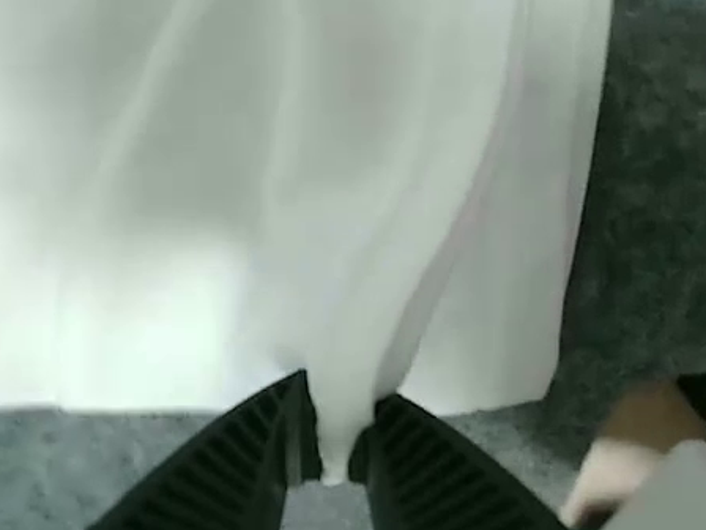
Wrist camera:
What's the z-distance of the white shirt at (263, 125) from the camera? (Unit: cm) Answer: approximately 15.2 cm
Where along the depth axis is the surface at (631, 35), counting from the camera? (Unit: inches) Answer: approximately 5.5 in
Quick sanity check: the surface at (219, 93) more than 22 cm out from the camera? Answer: no
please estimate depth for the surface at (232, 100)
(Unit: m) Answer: approximately 0.151 m
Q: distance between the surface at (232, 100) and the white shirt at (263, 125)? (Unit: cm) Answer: approximately 0.8 cm
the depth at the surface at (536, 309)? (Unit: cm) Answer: approximately 16.2 cm
